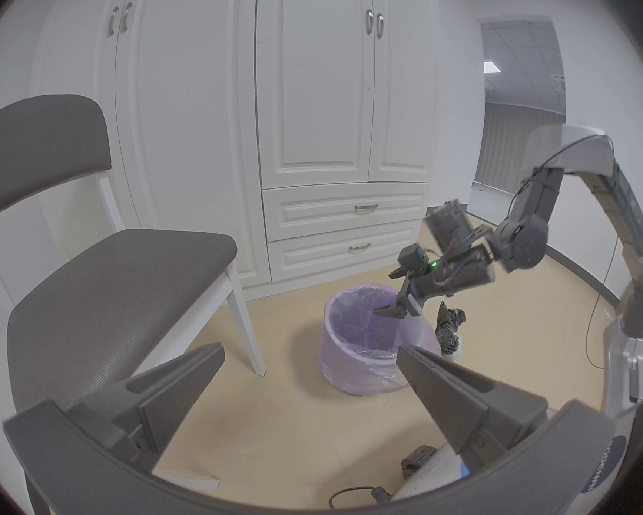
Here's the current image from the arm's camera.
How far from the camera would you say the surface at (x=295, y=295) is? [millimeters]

813 millimeters

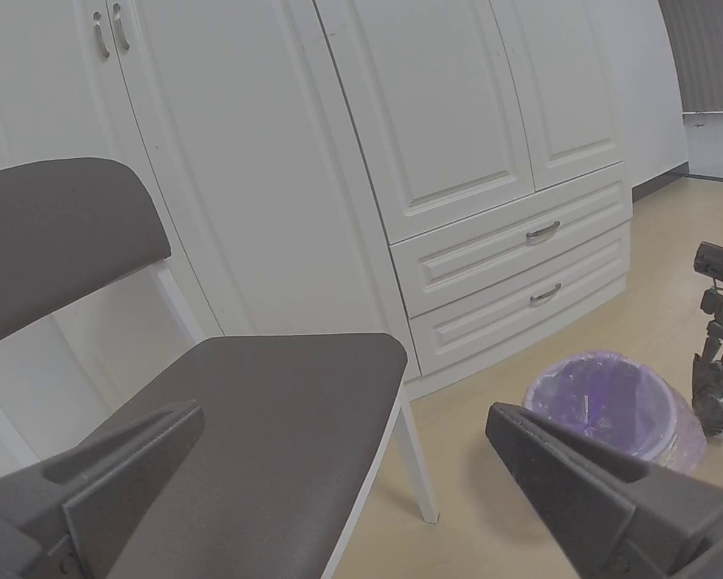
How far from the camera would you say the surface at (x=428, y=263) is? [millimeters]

694 millimeters

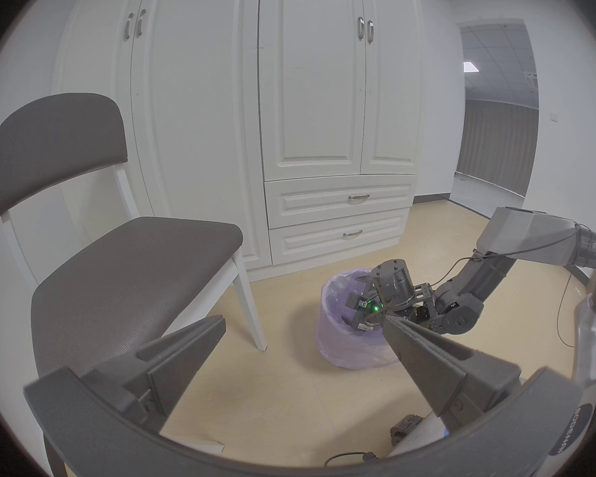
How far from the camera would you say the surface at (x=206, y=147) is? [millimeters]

465 millimeters

